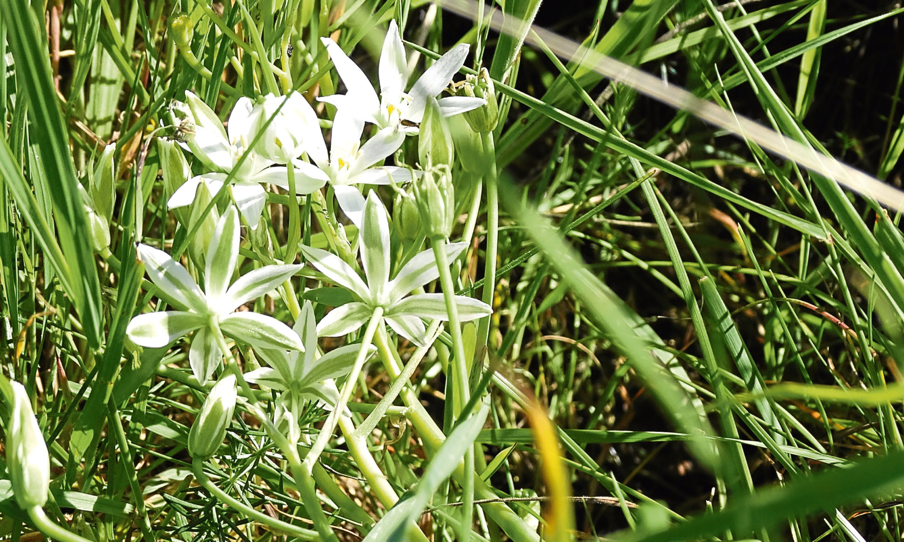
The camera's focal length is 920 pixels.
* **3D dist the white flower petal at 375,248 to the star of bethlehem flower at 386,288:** 8 mm
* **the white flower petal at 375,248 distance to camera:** 167 mm
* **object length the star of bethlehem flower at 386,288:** 37 mm
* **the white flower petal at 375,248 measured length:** 21 mm
